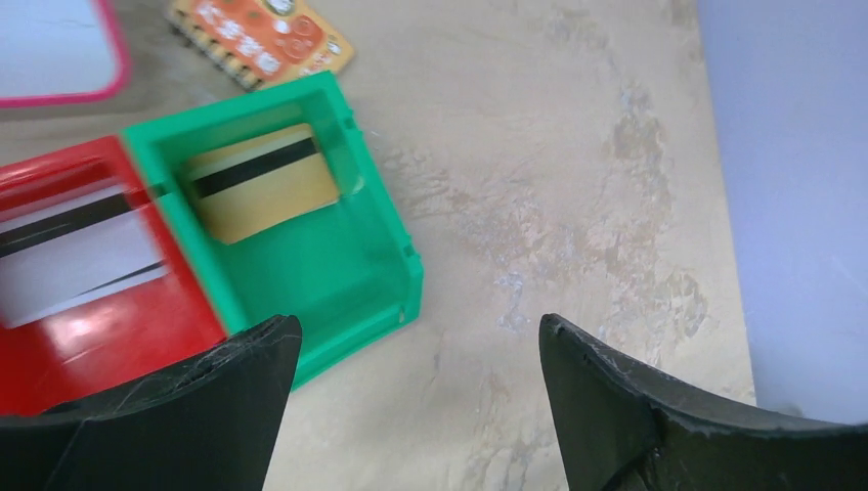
To get the silvery card at pixel [77, 251] over to the orange patterned packet, would it have to go right or left in the image?

right

Keeping the gold card at pixel [264, 182] where it is, which way must the silvery card at pixel [77, 251] be moved to reach it, right or left?

right

Take the gold card at pixel [264, 182] as the reference point: in the frame, is the orange patterned packet up or down from it?

up

is the silvery card at pixel [77, 251] down or up from the orange patterned packet in the photo? one word answer

down

